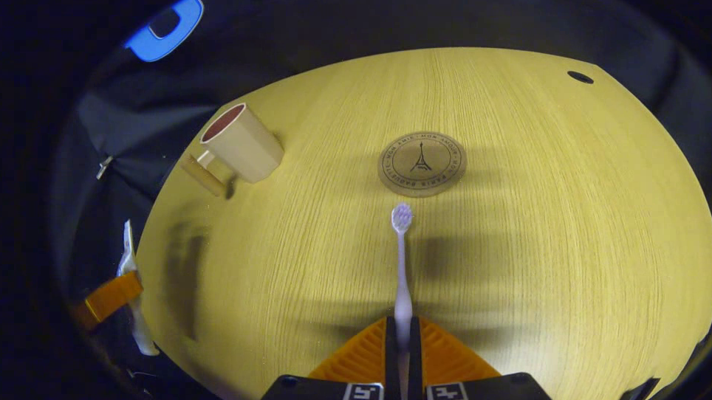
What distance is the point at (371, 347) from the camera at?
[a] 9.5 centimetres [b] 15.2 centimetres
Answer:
a
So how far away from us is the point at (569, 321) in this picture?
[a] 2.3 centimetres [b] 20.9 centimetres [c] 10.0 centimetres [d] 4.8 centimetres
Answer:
c
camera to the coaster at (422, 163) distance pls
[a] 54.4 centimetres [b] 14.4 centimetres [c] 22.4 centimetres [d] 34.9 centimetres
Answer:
c
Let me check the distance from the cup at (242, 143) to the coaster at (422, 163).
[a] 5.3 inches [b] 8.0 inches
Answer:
b
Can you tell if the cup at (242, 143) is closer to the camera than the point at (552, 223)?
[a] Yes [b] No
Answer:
b
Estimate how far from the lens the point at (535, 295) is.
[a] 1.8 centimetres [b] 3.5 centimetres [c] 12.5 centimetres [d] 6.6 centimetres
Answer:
c
